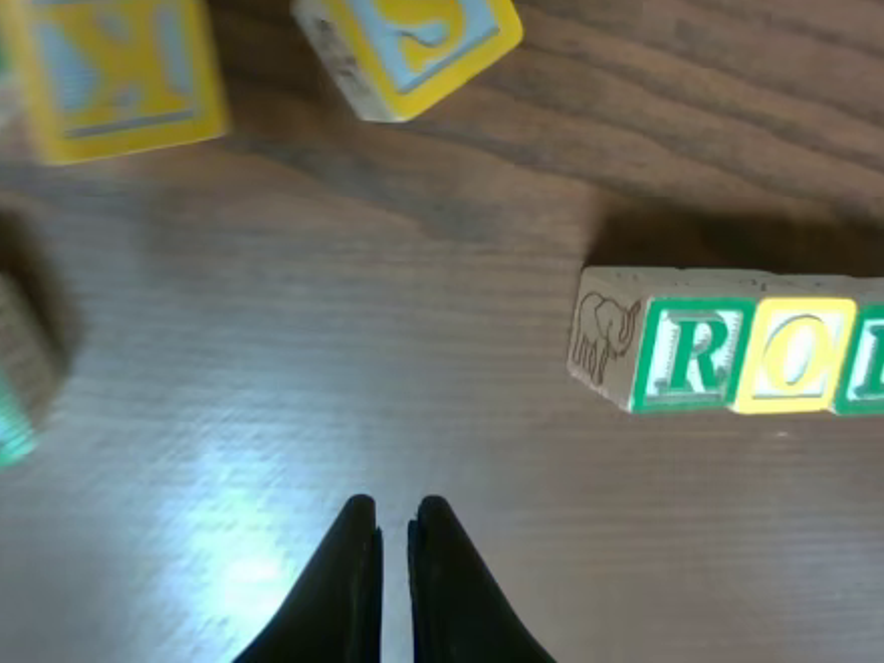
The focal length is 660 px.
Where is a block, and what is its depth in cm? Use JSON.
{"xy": [101, 17], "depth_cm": 10.4}
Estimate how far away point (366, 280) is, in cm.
15.9
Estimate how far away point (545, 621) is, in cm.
20.4
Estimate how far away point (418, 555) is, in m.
0.078
